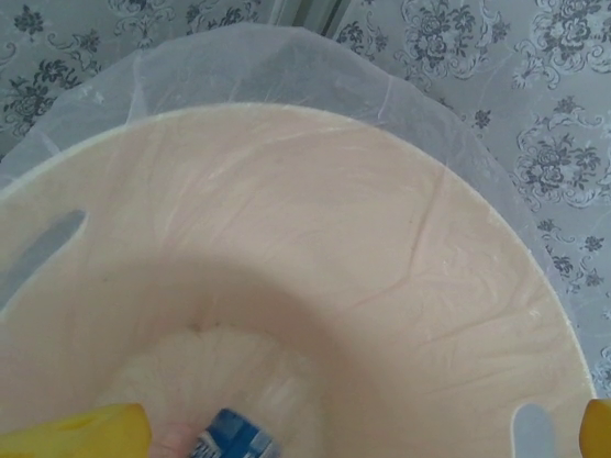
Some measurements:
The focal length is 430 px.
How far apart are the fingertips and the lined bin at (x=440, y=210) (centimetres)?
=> Approx. 16.3 cm
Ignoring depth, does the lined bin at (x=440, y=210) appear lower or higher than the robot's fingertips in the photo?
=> Higher
